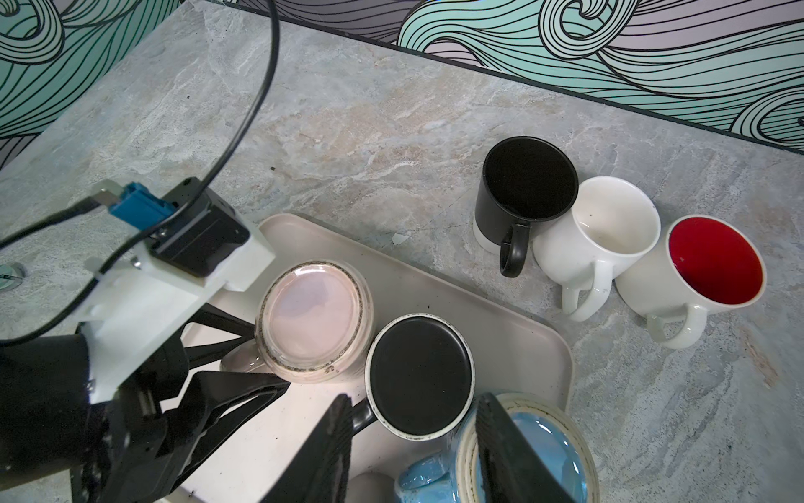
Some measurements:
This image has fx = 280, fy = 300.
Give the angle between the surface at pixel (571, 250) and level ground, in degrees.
84°
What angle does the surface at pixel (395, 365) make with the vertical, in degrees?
89°
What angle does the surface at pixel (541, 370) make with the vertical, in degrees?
87°
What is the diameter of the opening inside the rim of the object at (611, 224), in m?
0.076 metres
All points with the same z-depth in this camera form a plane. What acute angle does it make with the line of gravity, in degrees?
66°
